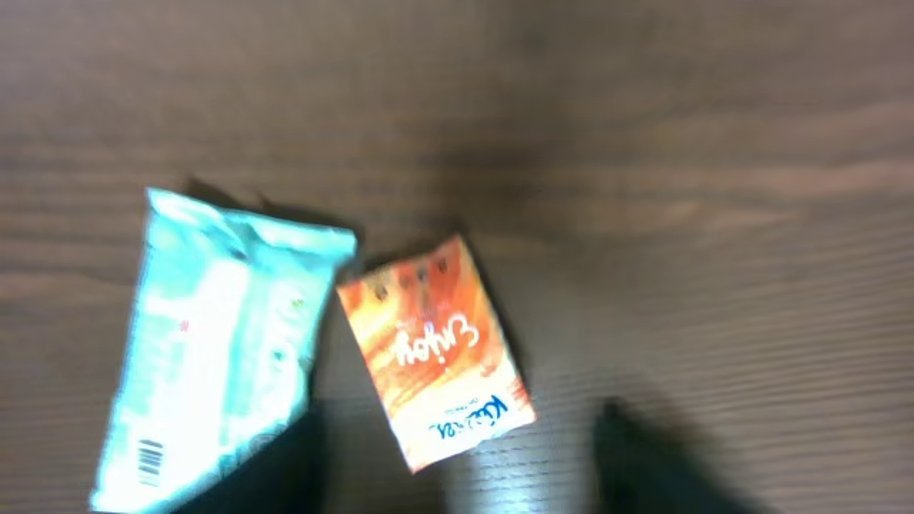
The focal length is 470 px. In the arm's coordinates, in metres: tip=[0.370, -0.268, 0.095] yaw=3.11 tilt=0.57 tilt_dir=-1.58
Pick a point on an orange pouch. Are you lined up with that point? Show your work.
Orange pouch: at (423, 320)
Where the gripper would land: (460, 375)
Offset right in the picture ≈ -0.014 m
Offset up in the picture ≈ 0.020 m
Picture right, in the arm's axes = (cos(yaw), sin(yaw)) = (cos(3.11), sin(3.11)) = (-1.000, 0.032)
Picture up, in the arm's axes = (-sin(yaw), cos(yaw)) = (-0.032, -1.000)
Move = offset right × picture right + offset up × picture up = -0.014 × (-1.000, 0.032) + 0.020 × (-0.032, -1.000) = (0.013, -0.020) m
Goal = tip + move = (0.370, -0.268) + (0.013, -0.020) = (0.383, -0.288) m
Length of the move = √(0.013² + (-0.020)²) = 0.024 m
Lined up (within 0.02 m)? 0.024 ≥ 0.02, so no
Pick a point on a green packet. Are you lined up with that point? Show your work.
Green packet: at (239, 266)
Where the gripper would land: (460, 375)
Offset right in the picture ≈ -0.088 m
Offset up in the picture ≈ 0.040 m
Picture right, in the arm's axes = (cos(yaw), sin(yaw)) = (cos(3.11), sin(3.11)) = (-1.000, 0.032)
Picture up, in the arm's axes = (-sin(yaw), cos(yaw)) = (-0.032, -1.000)
Move = offset right × picture right + offset up × picture up = -0.088 × (-1.000, 0.032) + 0.040 × (-0.032, -1.000) = (0.087, -0.043) m
Goal = tip + move = (0.370, -0.268) + (0.087, -0.043) = (0.457, -0.311) m
Length of the move = √(0.087² + (-0.043)²) = 0.097 m
Lined up (within 0.02 m)? 0.097 ≥ 0.02, so no
